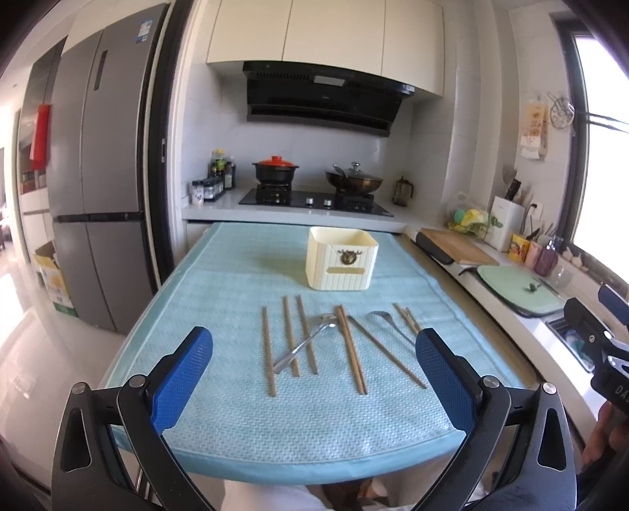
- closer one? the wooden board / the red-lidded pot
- the wooden board
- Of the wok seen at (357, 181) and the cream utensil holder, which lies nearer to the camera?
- the cream utensil holder
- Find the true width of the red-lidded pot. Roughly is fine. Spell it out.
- eight inches
